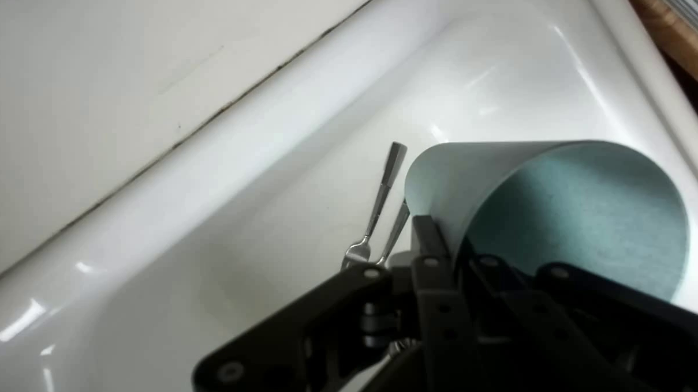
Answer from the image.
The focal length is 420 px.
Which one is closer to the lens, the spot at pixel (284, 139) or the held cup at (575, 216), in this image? Should be the held cup at (575, 216).
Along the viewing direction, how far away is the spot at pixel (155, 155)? Maybe 26.7 cm.
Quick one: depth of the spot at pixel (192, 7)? Roughly 26.7 cm.
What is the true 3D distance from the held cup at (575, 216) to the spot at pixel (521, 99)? Around 15.6 cm.
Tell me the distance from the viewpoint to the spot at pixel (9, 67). The camera is 25.0 cm from the spot at pixel (9, 67).
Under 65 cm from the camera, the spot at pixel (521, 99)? Yes.
